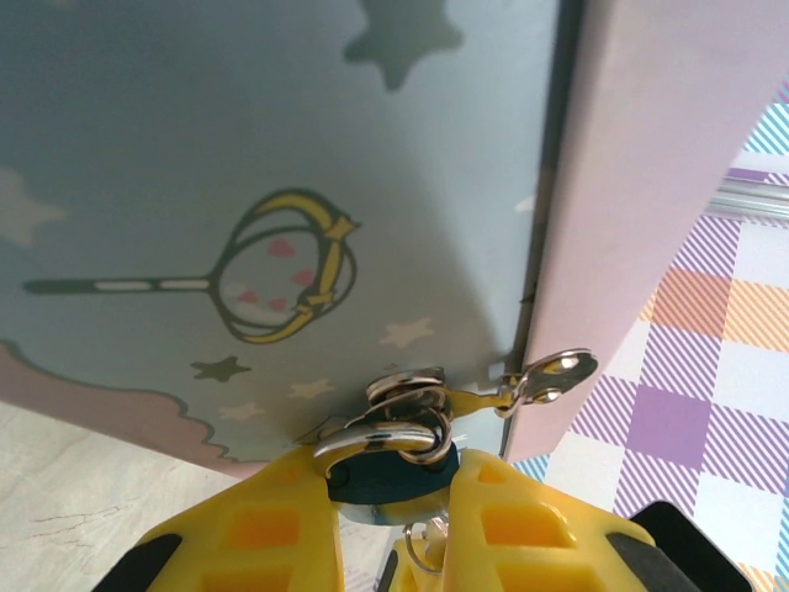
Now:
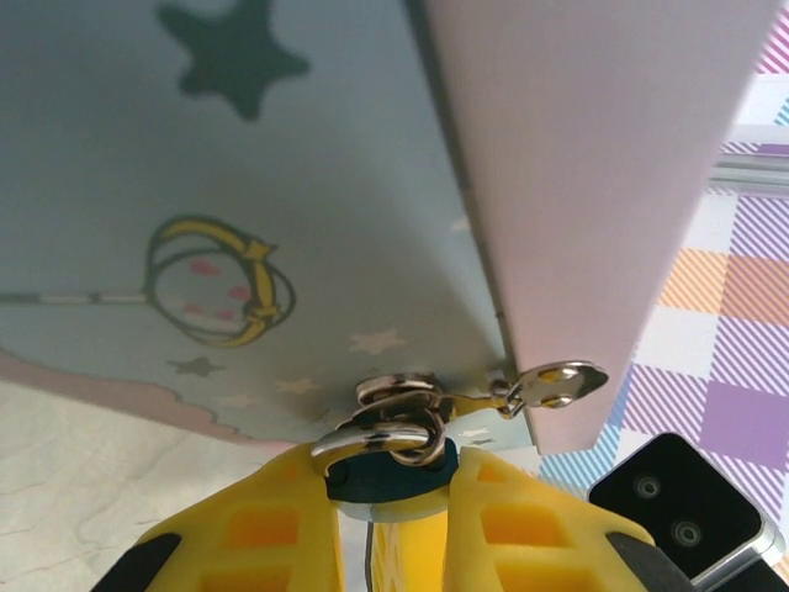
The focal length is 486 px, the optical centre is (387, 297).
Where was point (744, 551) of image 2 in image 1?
hidden
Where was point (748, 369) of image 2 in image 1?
[674, 374]
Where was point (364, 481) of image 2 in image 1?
on the gripper
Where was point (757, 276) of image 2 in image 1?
[686, 288]
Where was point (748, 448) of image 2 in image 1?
[670, 448]
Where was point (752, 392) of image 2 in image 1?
[676, 396]
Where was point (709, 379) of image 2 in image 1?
[639, 383]
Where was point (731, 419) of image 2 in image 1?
[656, 421]
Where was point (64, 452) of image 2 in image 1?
out of view
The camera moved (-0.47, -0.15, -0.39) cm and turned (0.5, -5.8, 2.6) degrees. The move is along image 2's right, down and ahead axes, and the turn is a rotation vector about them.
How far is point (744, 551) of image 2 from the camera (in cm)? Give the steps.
Match in image 1: hidden, so can't triangulate
Depth ≈ 14.3 cm
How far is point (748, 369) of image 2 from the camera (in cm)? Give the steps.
Match in image 1: (674, 374)
Lens distortion: small
Corrected for the turn = (674, 374) rotated by (-0.5, 5.8, -2.6) degrees = (749, 369)
Disparity in x = 749 - 748 = 1 px, too small to triangulate
Depth ≈ 60.4 cm
